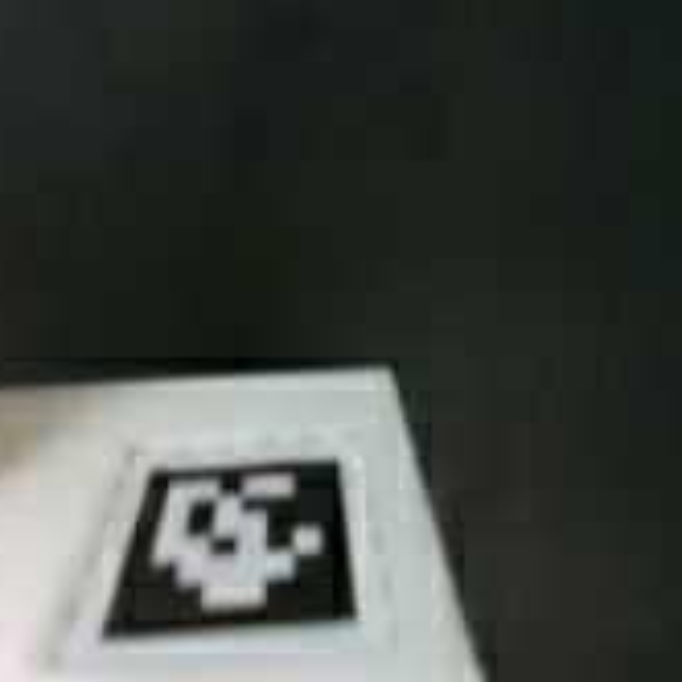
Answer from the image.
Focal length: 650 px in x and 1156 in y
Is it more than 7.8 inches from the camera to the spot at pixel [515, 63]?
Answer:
No.
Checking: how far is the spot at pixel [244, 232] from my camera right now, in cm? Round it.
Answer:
13 centimeters.
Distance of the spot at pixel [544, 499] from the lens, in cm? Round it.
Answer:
15 centimeters.
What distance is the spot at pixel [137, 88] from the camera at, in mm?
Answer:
122 millimeters.
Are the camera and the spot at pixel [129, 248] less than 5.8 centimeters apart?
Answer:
No.
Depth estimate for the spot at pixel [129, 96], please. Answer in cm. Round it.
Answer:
12 centimeters.
